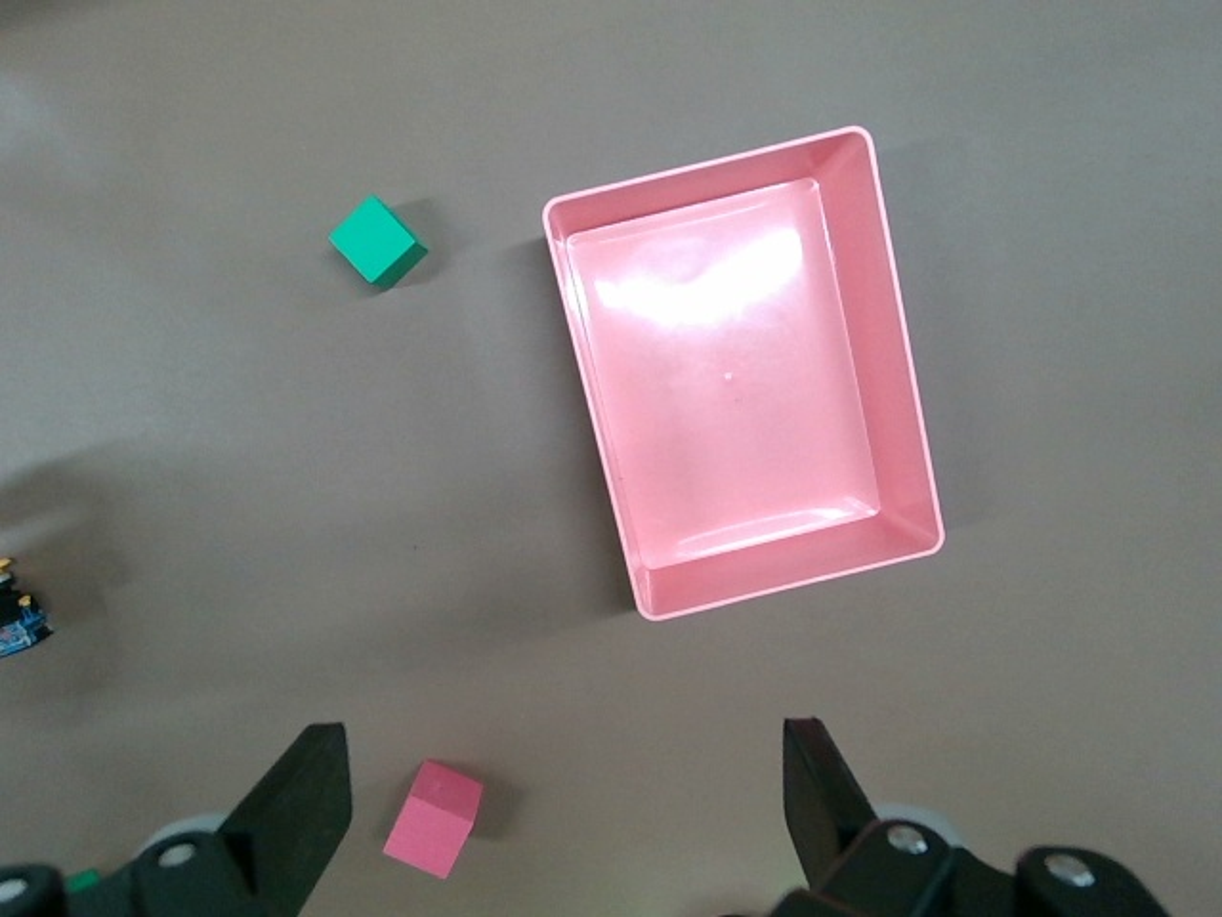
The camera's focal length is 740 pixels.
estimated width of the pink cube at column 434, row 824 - 6 cm
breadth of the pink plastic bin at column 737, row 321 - 26 cm
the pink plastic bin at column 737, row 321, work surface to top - 8 cm
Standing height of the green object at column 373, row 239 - 4 cm
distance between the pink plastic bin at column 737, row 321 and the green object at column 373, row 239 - 30 cm
